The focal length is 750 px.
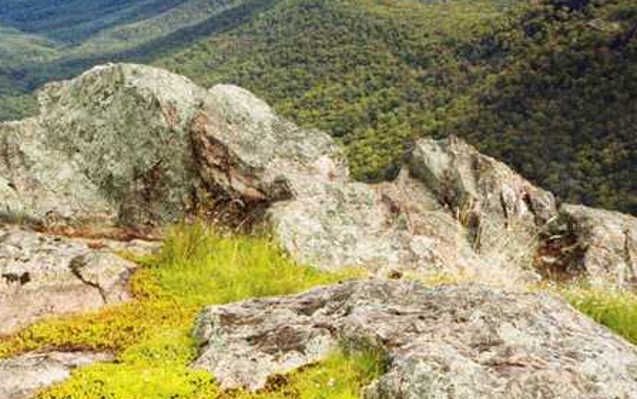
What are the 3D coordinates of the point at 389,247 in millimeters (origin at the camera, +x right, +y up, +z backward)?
(1440, -956, -15176)

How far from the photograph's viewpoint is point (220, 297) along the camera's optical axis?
11.5 metres

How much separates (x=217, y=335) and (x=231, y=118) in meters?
10.2

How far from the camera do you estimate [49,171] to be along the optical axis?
18055 mm

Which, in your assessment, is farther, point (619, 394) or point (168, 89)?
point (168, 89)

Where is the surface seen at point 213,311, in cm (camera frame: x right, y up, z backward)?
(-138, -147, -1004)

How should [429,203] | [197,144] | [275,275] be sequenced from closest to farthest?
1. [275,275]
2. [197,144]
3. [429,203]

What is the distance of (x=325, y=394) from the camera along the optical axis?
309 inches

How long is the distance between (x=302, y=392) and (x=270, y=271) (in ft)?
15.0

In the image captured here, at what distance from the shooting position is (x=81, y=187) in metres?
17.8

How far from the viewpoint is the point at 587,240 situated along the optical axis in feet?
65.9

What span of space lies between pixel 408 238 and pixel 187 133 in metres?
5.82

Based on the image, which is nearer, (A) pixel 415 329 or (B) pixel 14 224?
(A) pixel 415 329

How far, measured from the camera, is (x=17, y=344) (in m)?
10.00

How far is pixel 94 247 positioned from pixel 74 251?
225 cm

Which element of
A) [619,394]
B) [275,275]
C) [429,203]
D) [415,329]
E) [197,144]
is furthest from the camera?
[429,203]

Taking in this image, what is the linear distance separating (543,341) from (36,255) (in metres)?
7.99

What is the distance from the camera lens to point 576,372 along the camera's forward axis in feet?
25.1

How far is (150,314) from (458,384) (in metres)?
5.06

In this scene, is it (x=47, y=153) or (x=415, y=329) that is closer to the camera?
(x=415, y=329)

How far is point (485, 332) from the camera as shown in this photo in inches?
339

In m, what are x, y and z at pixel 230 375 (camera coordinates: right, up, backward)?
(-0.97, -1.95, -8.49)

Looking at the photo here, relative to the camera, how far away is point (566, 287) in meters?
14.6
